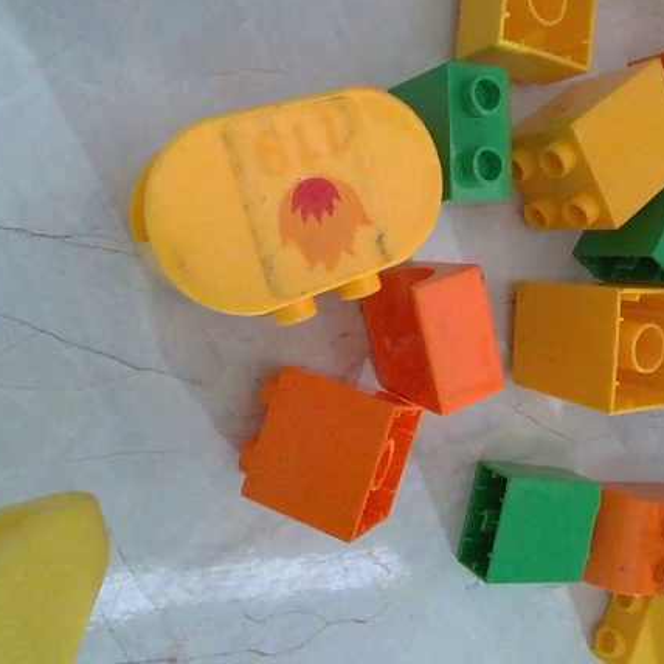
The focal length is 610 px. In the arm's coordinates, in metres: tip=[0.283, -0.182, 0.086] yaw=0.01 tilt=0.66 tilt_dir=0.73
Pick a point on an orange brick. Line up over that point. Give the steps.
Orange brick: at (331, 452)
Going straight down, the gripper lands at: (279, 443)
Gap right in the picture: about 0.009 m
Gap up in the picture: about -0.001 m
Picture right, in the arm's axes = (cos(yaw), sin(yaw)) = (cos(0.01), sin(0.01)) = (1.000, 0.010)
Picture up, in the arm's axes = (-sin(yaw), cos(yaw)) = (-0.010, 1.000)
Move = gap right * picture right + gap up * picture up = 0.009 * (1.000, 0.010) + (-0.001) * (-0.010, 1.000) = (0.009, -0.001) m
Goal = tip + move = (0.283, -0.182) + (0.009, -0.001) = (0.292, -0.183) m
Distance to move = sqrt(0.009^2 + (-0.001)^2) = 0.009 m
Lined up to begin with (within 0.02 m)? 0.009 < 0.02, so yes
